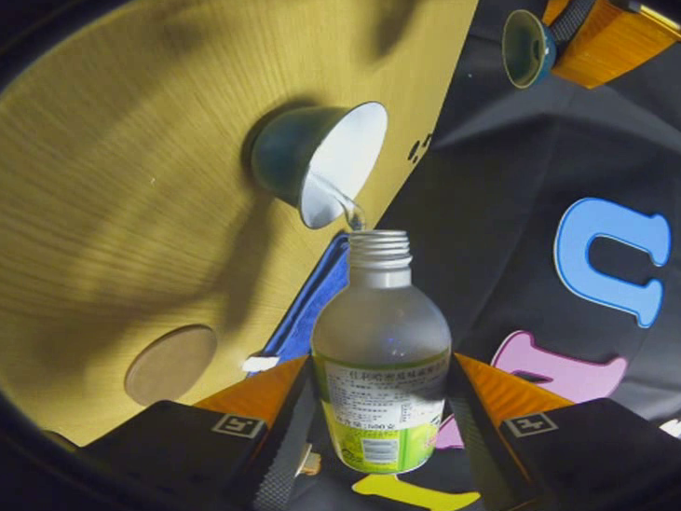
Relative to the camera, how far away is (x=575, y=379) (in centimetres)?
30.3

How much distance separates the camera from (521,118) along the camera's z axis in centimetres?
47.7

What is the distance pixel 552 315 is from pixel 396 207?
387 millimetres

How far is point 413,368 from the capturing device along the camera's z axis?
102 millimetres

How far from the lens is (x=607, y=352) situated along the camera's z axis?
29.4 centimetres

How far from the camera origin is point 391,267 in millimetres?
118

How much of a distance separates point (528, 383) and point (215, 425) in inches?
4.90

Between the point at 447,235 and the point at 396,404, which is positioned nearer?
the point at 396,404

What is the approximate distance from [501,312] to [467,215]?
0.720 feet

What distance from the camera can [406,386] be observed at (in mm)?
102

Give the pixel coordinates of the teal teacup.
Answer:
[320, 162]

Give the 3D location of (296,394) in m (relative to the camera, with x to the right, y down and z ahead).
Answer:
(-0.021, 0.066, 0.104)

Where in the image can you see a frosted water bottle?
(380, 344)

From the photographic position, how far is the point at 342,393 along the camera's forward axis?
110 mm

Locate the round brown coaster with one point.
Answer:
[170,362]

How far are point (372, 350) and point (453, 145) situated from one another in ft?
2.041

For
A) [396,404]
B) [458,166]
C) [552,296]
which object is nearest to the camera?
[396,404]

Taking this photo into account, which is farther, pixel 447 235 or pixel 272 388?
pixel 447 235

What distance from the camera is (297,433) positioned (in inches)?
3.53

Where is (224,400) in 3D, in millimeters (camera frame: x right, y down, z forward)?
(-50, 65, 91)
